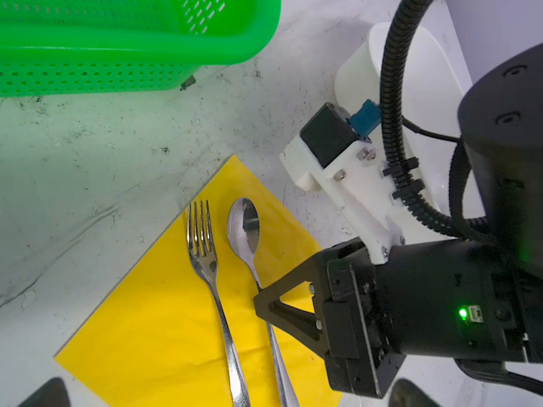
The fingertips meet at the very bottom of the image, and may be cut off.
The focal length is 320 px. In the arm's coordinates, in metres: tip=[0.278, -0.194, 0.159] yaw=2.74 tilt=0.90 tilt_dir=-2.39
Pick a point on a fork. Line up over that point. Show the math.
Fork: at (201, 245)
Going straight down, the gripper lands at: (133, 366)
Error right in the picture ≈ 0.044 m
Error up in the picture ≈ 0.081 m
Picture right, in the arm's axes = (cos(yaw), sin(yaw)) = (cos(2.74), sin(2.74)) = (-0.920, 0.391)
Picture up, in the arm's axes = (-sin(yaw), cos(yaw)) = (-0.391, -0.920)
Move = error right × picture right + error up × picture up = 0.044 × (-0.920, 0.391) + 0.081 × (-0.391, -0.920) = (-0.072, -0.057) m
Target = tip + move = (0.278, -0.194) + (-0.072, -0.057) = (0.206, -0.251) m
Length of the move = √((-0.072)² + (-0.057)²) = 0.092 m
Already lined up (within 0.02 m)? 0.092 ≥ 0.02, so no
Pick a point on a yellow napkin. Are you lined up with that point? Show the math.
Yellow napkin: at (144, 353)
Going straight down, the gripper lands at: (133, 366)
Error right in the picture ≈ 0.006 m
Error up in the picture ≈ 0.007 m
Picture right, in the arm's axes = (cos(yaw), sin(yaw)) = (cos(2.74), sin(2.74)) = (-0.920, 0.391)
Picture up, in the arm's axes = (-sin(yaw), cos(yaw)) = (-0.391, -0.920)
Move = error right × picture right + error up × picture up = 0.006 × (-0.920, 0.391) + 0.007 × (-0.391, -0.920) = (-0.008, -0.004) m
Target = tip + move = (0.278, -0.194) + (-0.008, -0.004) = (0.270, -0.198) m
Length of the move = √((-0.008)² + (-0.004)²) = 0.009 m
Lined up (within 0.02 m)? 0.009 < 0.02, so yes
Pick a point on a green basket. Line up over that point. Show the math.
Green basket: at (90, 39)
Going straight down, the gripper lands at: (133, 366)
Error right in the picture ≈ -0.053 m
Error up in the picture ≈ 0.139 m
Picture right, in the arm's axes = (cos(yaw), sin(yaw)) = (cos(2.74), sin(2.74)) = (-0.920, 0.391)
Picture up, in the arm's axes = (-sin(yaw), cos(yaw)) = (-0.391, -0.920)
Move = error right × picture right + error up × picture up = -0.053 × (-0.920, 0.391) + 0.139 × (-0.391, -0.920) = (-0.006, -0.149) m
Target = tip + move = (0.278, -0.194) + (-0.006, -0.149) = (0.272, -0.343) m
Length of the move = √((-0.006)² + (-0.149)²) = 0.149 m
Already lined up (within 0.02 m)? 0.149 ≥ 0.02, so no
